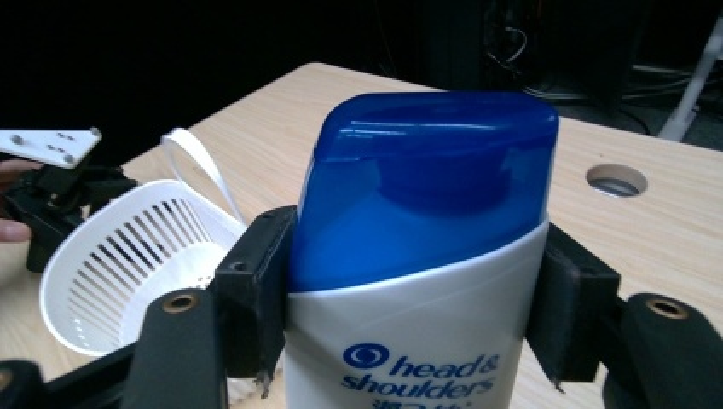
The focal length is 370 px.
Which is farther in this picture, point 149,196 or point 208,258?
point 208,258

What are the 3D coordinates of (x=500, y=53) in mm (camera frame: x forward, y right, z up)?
(1548, 585, 632)

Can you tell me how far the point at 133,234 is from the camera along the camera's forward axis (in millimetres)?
294

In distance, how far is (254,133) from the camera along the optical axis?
0.535m

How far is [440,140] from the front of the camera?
6.4 cm

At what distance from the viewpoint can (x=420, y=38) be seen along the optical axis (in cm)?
144.3

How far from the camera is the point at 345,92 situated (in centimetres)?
57.4

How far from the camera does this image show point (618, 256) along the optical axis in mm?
285

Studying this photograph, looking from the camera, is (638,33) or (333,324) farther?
(638,33)

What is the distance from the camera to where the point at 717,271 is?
26.2 cm

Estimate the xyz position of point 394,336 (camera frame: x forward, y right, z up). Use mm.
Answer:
(74, 7, -26)

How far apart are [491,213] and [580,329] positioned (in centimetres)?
2.9

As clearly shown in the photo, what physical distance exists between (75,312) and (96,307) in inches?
0.89

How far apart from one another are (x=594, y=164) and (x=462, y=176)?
36.5 cm

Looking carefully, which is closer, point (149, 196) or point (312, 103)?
point (149, 196)

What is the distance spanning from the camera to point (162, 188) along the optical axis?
0.960ft

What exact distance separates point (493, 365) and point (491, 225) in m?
0.033

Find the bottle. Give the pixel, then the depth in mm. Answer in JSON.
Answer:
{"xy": [422, 282], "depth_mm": 70}
